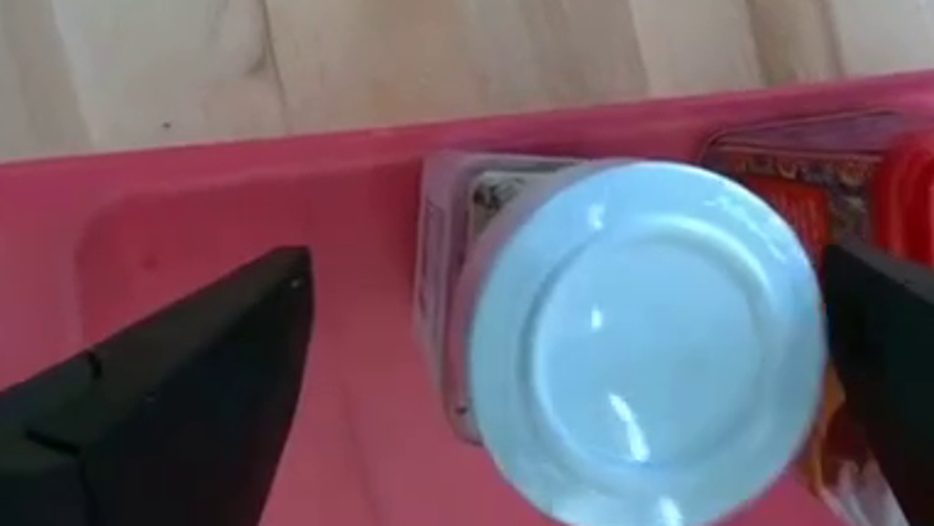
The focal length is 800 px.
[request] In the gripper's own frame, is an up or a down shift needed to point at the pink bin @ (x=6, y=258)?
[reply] down
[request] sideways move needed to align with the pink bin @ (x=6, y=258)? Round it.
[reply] left by 12cm
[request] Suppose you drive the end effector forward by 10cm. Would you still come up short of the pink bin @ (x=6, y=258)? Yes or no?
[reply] no
